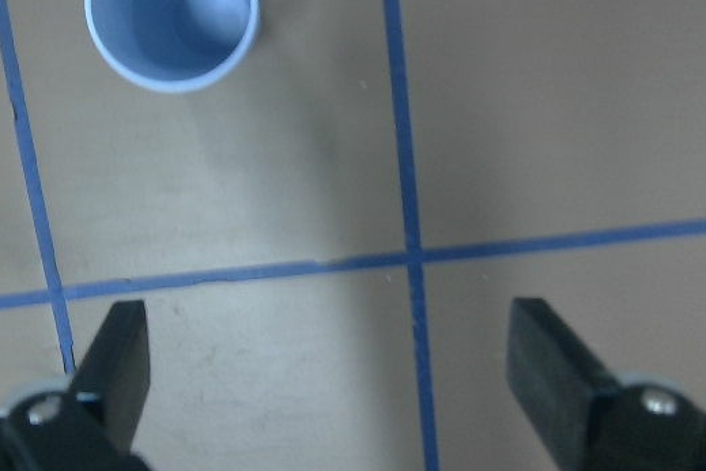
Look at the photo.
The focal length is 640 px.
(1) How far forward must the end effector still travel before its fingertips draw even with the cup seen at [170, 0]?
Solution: 25.3cm
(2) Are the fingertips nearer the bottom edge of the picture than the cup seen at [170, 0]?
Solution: Yes
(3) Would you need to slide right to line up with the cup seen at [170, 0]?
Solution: No
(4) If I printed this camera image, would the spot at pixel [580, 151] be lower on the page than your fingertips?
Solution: No
